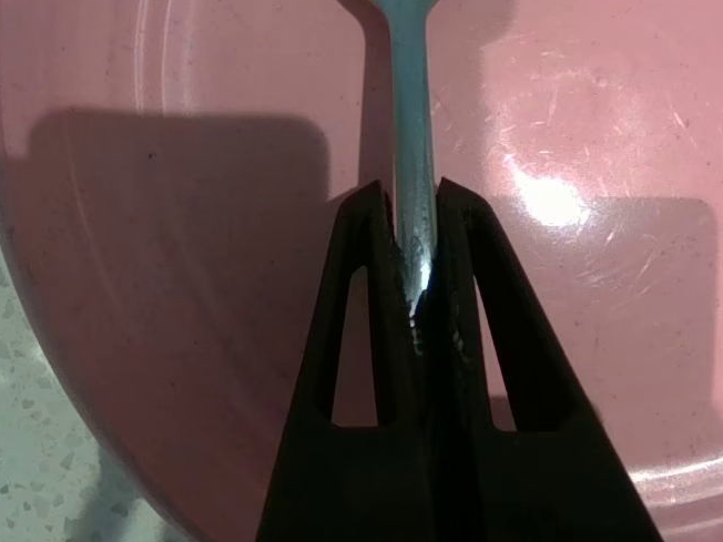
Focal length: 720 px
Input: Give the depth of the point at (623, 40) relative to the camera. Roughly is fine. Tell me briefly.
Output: The depth is 14 centimeters.
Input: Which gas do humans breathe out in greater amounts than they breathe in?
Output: Carbon dioxide
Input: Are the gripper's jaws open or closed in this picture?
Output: The gripper is closed, with its black fingers pinching something between them.
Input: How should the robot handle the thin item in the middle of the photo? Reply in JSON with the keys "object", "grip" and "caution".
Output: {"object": "metallic utensil handle", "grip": "pinch the handle firmly from both sides", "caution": "lift it gently so it does not slip, twist or scrape the dish"}
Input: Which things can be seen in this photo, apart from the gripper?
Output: A shiny metallic utensil handle, a round pink dish and a pale speckled surface are in view.
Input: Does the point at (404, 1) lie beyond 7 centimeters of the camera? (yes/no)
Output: yes
